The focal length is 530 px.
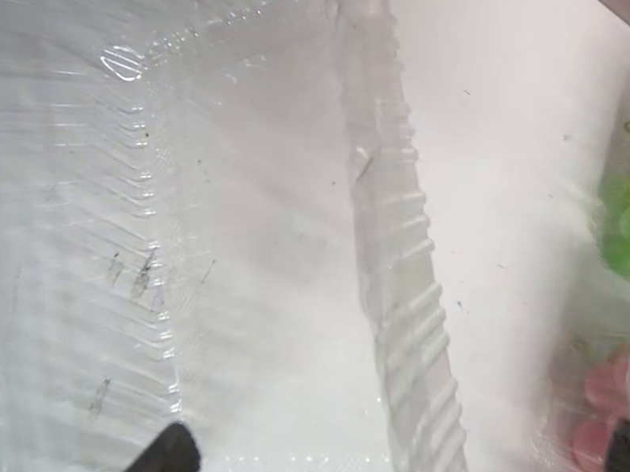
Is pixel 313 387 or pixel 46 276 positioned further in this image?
pixel 313 387

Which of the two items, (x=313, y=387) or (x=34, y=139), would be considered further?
(x=313, y=387)

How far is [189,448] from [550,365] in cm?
19.7

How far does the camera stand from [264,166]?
0.211m

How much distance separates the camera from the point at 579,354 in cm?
25.4

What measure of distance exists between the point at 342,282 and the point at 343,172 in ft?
0.136

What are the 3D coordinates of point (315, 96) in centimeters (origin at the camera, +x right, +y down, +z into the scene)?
(0.1, -5.4, 21.7)

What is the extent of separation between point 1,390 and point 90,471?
36 millimetres

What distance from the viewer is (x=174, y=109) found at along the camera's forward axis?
0.202m

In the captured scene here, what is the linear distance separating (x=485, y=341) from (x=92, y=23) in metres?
0.196

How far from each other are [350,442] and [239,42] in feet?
0.495

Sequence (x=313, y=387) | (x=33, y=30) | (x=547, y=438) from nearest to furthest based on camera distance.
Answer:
1. (x=33, y=30)
2. (x=313, y=387)
3. (x=547, y=438)

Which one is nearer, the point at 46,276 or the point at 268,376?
the point at 46,276

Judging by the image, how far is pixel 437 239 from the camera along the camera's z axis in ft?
0.763

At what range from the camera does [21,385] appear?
0.189 metres

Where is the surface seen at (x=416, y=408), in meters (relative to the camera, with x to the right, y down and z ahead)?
(0.043, 0.064, 0.228)

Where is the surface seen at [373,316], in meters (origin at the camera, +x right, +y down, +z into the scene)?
(0.025, 0.029, 0.223)

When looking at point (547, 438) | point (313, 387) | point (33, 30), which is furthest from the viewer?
point (547, 438)

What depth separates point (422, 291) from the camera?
23.0 centimetres

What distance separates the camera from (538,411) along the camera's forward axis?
24.7 centimetres

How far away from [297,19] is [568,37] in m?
0.149

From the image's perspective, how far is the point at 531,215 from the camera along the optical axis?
0.814 ft

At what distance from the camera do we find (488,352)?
0.785ft
